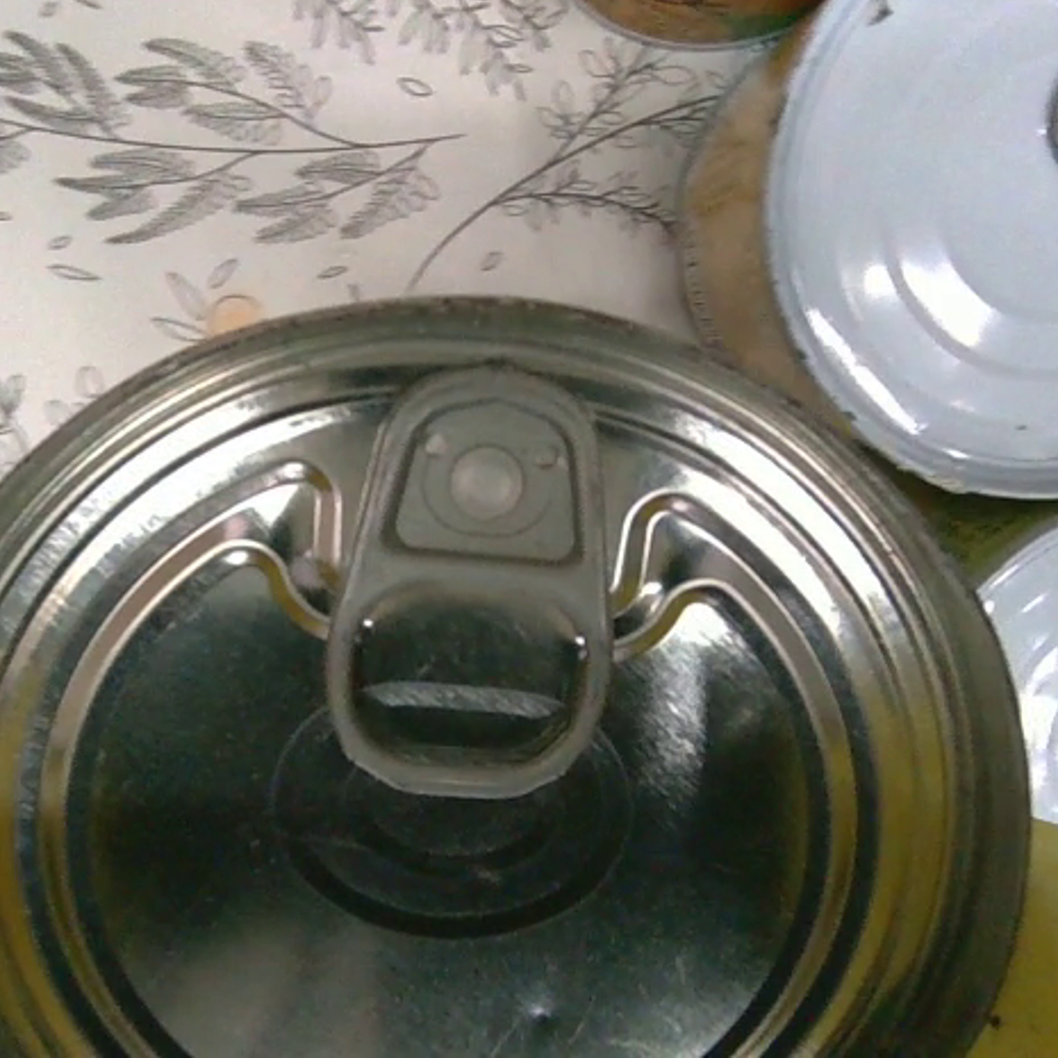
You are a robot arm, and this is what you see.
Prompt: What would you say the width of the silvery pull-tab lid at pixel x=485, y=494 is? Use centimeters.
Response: around 2.0 centimeters

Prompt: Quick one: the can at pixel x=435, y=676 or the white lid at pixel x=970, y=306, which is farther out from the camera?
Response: the white lid

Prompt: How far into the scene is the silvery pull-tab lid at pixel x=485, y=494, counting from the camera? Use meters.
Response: around 0.068 meters

